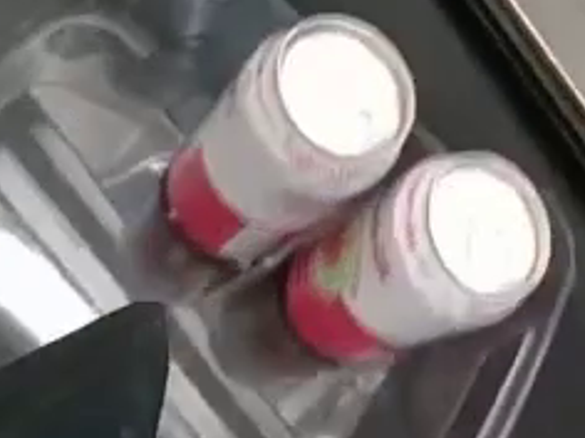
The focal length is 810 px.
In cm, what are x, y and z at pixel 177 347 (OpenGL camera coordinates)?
(-5.0, -5.7, -36.2)

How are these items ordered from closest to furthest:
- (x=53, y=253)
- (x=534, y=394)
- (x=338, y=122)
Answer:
(x=338, y=122) → (x=53, y=253) → (x=534, y=394)

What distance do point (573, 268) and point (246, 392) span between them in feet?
0.710

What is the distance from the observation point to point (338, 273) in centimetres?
32.2

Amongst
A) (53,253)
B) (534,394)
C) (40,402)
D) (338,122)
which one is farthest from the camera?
(534,394)

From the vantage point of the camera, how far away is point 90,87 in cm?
38.1

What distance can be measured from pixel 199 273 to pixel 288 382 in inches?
2.57

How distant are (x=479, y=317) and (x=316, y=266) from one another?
78 mm

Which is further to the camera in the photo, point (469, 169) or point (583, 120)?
point (583, 120)

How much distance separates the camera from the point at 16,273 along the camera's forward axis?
1.131 feet

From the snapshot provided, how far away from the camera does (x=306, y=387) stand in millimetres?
380

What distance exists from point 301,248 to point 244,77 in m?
0.102

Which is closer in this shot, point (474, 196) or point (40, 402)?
point (40, 402)

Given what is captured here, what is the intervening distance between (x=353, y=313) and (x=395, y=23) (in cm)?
21.8

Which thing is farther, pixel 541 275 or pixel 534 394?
pixel 534 394

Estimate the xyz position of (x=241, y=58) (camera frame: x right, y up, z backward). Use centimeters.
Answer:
(-2.5, 8.4, -42.0)

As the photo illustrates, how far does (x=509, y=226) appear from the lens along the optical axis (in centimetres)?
29.2

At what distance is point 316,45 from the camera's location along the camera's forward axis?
284 millimetres

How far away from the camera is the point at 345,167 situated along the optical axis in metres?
0.281

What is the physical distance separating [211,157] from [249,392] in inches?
4.54

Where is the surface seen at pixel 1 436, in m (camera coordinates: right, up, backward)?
(-0.024, -0.018, -0.071)

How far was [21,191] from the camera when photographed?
355 millimetres

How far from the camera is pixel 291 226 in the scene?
12.78 inches
